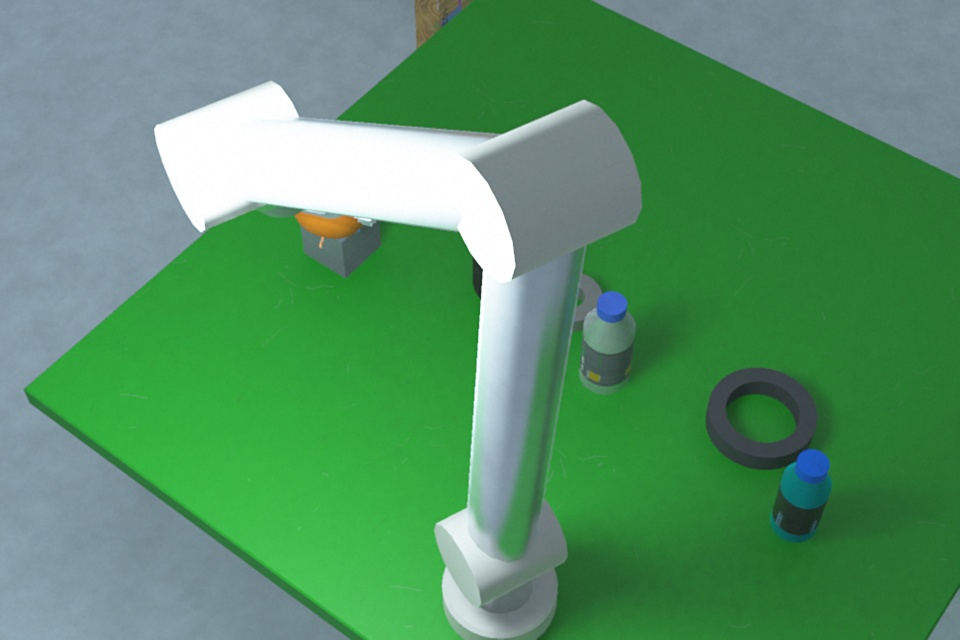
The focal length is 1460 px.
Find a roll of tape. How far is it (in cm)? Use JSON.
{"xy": [771, 388], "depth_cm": 153.2}
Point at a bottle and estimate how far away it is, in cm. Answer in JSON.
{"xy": [607, 345], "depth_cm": 147.8}
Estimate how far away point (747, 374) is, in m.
1.532
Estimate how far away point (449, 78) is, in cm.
184.1
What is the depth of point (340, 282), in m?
1.641
